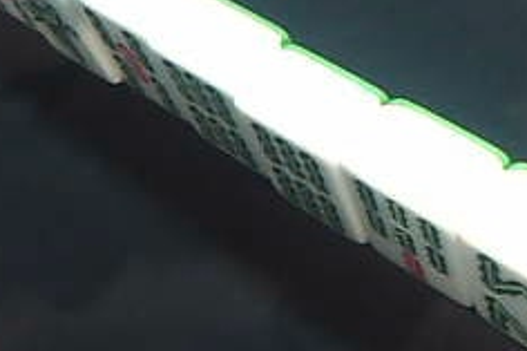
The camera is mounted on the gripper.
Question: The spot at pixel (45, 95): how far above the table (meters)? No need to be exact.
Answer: The spot at pixel (45, 95) is 0.00 meters above the table.

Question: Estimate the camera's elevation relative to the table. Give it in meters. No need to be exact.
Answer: The lens's height over the table is 0.23 meters.

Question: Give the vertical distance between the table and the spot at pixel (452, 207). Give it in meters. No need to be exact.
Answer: The spot at pixel (452, 207) is 0.05 meters above the table.

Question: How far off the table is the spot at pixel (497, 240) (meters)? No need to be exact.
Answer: Measured up from the table, the spot at pixel (497, 240) is at 0.05 meters.

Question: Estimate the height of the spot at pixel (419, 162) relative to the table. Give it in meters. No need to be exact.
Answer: Relative to the table, the height of the spot at pixel (419, 162) is 0.05 meters.

